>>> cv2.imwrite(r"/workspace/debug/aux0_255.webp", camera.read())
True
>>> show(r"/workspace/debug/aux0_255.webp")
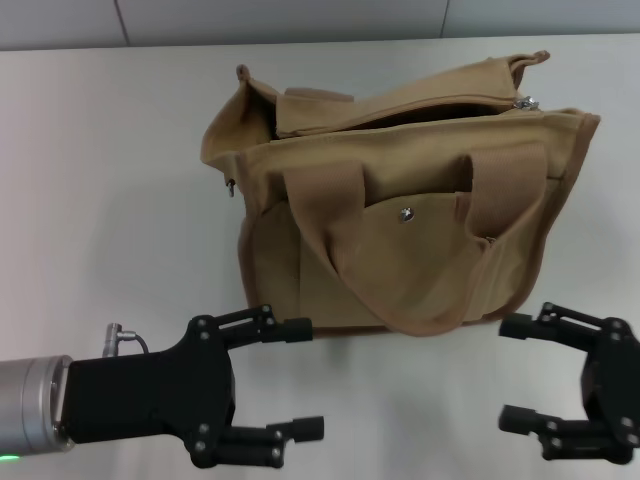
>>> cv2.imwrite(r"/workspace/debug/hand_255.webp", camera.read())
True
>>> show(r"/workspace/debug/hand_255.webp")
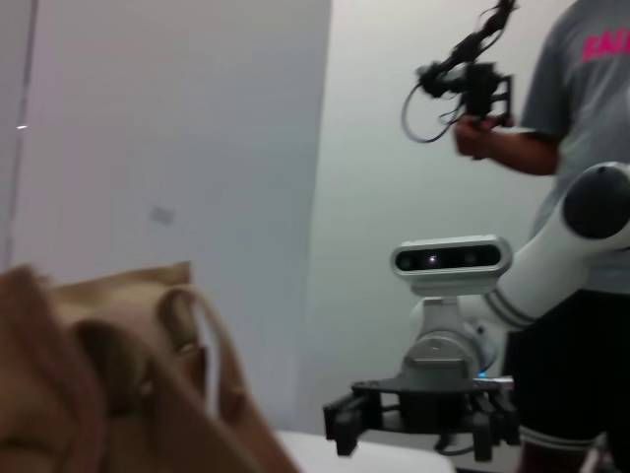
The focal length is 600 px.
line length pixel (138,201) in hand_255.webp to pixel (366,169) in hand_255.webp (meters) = 1.0
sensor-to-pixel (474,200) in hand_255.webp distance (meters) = 1.7
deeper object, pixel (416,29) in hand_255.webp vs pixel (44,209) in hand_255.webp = pixel (416,29) in hand_255.webp
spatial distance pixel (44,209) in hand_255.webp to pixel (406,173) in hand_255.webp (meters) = 1.1
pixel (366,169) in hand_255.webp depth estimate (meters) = 1.8
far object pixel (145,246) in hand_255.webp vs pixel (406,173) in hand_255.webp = pixel (406,173) in hand_255.webp
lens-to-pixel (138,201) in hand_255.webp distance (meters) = 0.9
